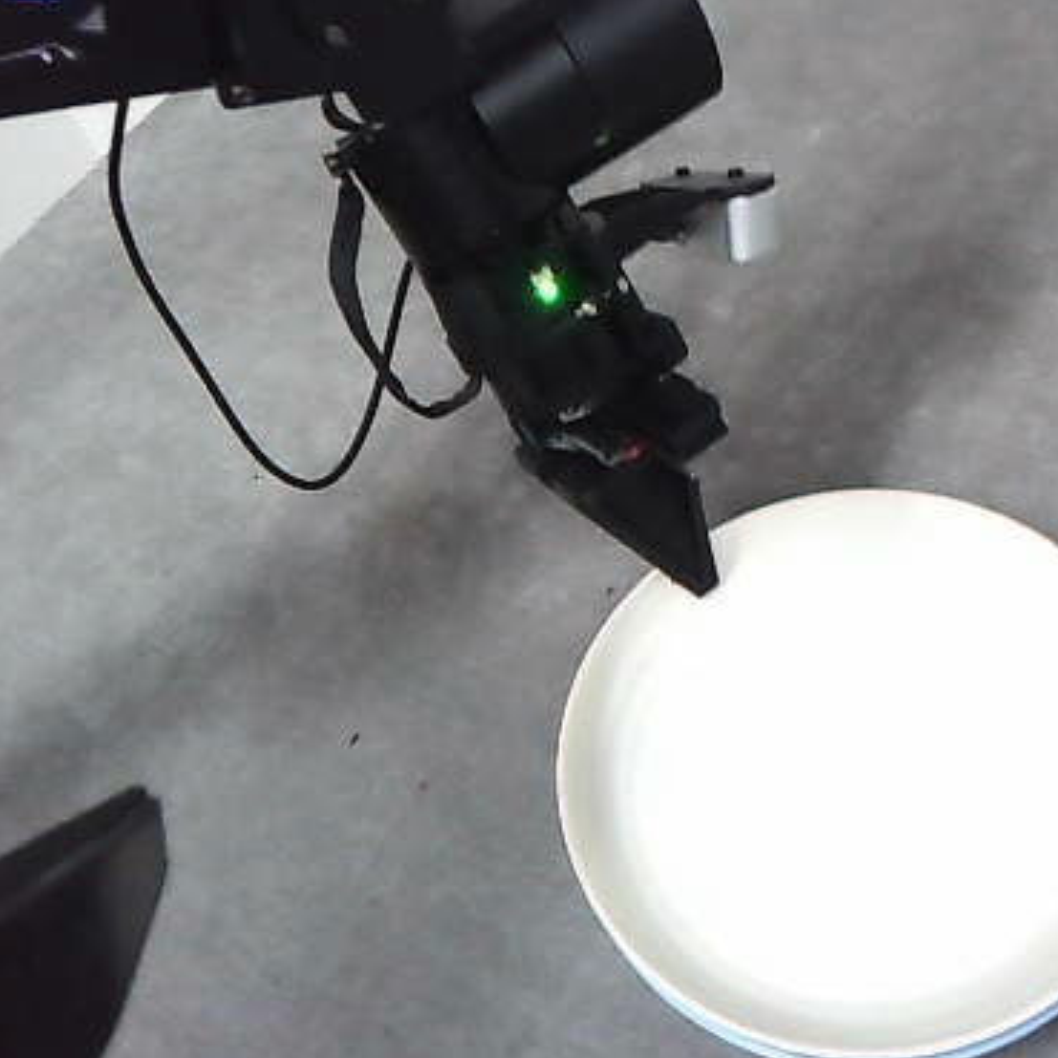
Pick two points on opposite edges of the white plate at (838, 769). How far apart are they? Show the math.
Physical span: about 20.7 cm
Edge pixels: (769, 1056), (951, 500)
Apparent span = sqrt((951 - 769)^2 + (1056 - 500)^2) = 585 px
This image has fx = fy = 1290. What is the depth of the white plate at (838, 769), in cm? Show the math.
Distance from the camera = focal length * physical span / apparent span = 1290 * 20.7 / 585 = 45.6 cm
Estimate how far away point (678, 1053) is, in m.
0.421
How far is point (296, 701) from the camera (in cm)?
55.2
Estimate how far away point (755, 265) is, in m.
0.642
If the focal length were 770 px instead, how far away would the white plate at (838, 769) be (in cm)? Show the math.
Distance from the camera = focal length * physical span / apparent span = 770 * 20.7 / 585 = 27.2 cm
